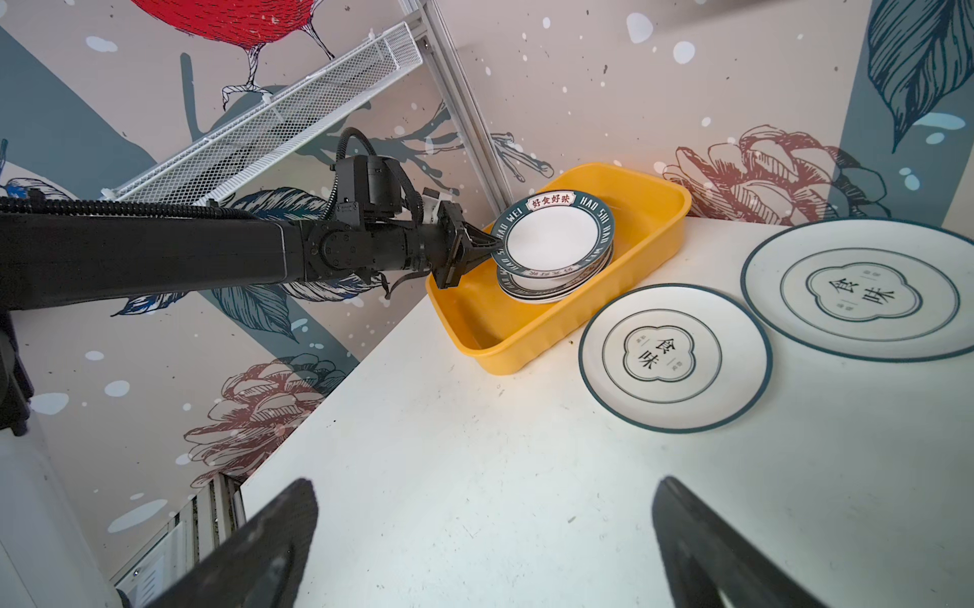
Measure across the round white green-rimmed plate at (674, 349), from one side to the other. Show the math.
Actual size: about 17.0 cm
Opposite edges: (675, 283), (675, 432)
Size in the image = 432 - 283 = 149 px
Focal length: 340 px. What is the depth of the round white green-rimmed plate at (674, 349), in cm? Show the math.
Depth = focal length * actual size / size in the image = 340 * 17.0 / 149 = 38.8 cm
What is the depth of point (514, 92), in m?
0.599
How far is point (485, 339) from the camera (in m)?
0.510
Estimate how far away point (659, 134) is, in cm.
47.9
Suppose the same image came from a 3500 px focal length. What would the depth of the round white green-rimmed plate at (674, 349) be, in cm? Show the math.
Depth = focal length * actual size / size in the image = 3500 * 17.0 / 149 = 399.3 cm
